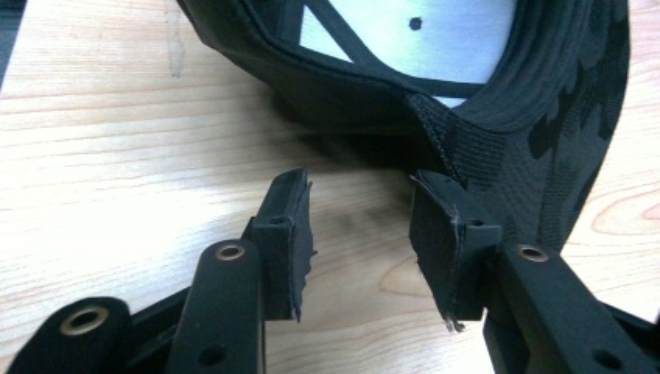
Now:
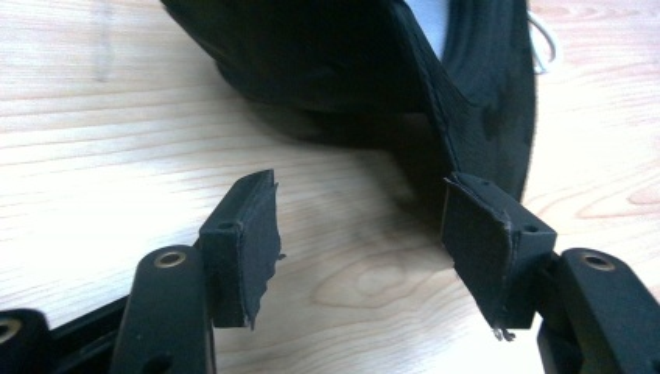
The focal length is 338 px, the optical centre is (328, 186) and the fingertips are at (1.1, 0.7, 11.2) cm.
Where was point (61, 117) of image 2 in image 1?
[142, 109]
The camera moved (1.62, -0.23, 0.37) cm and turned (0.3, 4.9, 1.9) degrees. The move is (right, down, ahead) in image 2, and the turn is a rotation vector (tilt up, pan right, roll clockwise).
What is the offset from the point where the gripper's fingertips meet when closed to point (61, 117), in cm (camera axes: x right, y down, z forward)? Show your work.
Same point in image 1: (142, 109)
Lens distortion: small
Corrected for the turn = (142, 109) rotated by (-0.3, -4.9, -1.9) degrees = (100, 114)
Parallax in x = 100 - 61 = 39 px
Pixels from centre = 100 - 328 = -228 px
Depth = (focal length × move right - pixels from centre × move ahead) / parallax = (338 × 1.62 - (-228) × 0.37) / 39 = (547.56 - (-84.36)) / 39 = 631.92 / 39 = 16.2 cm
Right of the camera = (x - centre x) × depth / focal length = (61 - 328) × 16.2 / 338 = -12.8 cm
Down from the camera = (y - centre y) × depth / focal length = (117 - 186) × 16.2 / 338 = -3.3 cm
From the fingertips = (right, down, depth) - fingertips = (-12.8, -3.3, 16.2) - (1.1, 0.7, 11.2) = (-13.9, -4.0, 5.0) cm
If I closed now, would that point be between the fingertips? no
